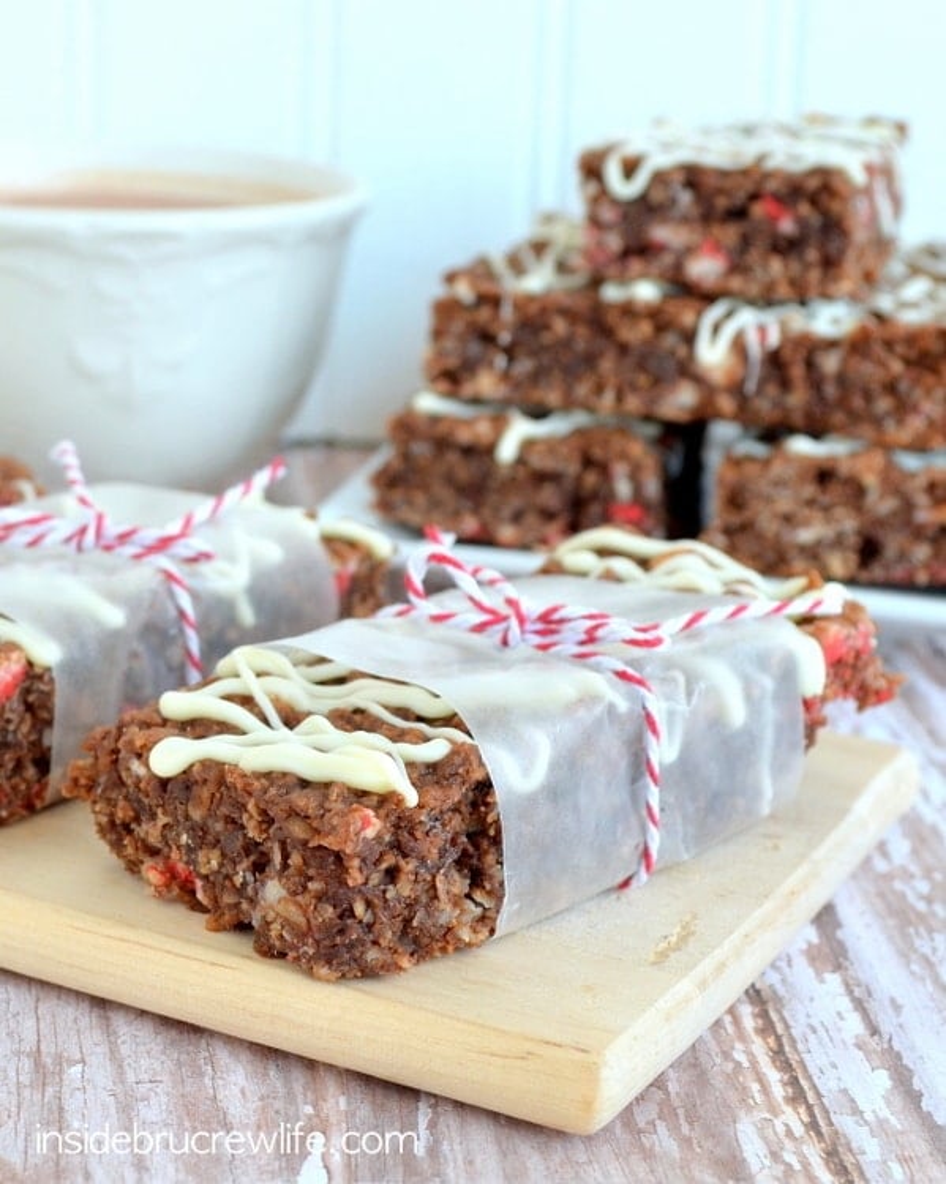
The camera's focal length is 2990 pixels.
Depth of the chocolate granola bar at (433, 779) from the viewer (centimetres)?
approx. 35.2 centimetres
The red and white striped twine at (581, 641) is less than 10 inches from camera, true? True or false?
false
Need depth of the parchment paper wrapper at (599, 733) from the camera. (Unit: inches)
approx. 14.5 inches
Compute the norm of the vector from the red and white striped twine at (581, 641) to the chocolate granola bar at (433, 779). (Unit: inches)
approx. 1.6 inches
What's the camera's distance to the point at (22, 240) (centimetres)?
approx. 51.0 centimetres
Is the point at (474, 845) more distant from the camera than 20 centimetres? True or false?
true
